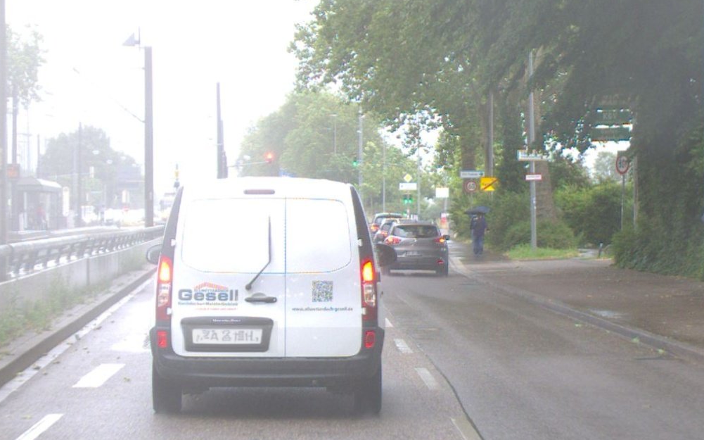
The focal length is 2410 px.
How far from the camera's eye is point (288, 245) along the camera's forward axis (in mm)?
17110

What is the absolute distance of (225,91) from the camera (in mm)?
17082

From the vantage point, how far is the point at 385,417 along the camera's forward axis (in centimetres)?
1723

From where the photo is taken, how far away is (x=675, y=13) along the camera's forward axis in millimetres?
53285

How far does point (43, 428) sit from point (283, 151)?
8.49 ft

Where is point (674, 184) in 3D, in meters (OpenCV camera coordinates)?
(7.59, -0.82, 57.13)

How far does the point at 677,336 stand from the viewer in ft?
96.0

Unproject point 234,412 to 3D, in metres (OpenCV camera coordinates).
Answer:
(-0.89, 1.45, 18.33)

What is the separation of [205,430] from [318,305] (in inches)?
46.9

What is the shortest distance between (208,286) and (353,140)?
1.45 m

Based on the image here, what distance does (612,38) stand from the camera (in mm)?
54124

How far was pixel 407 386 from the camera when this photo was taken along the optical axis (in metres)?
20.8

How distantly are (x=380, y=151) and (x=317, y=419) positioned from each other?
1.99 m

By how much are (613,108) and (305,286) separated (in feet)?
133

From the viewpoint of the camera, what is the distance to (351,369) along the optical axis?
17.1 meters

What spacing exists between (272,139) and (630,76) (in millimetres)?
35931

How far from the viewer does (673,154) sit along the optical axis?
55712mm

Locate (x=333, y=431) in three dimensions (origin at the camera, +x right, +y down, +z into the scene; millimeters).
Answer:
(-127, 1462, 16745)
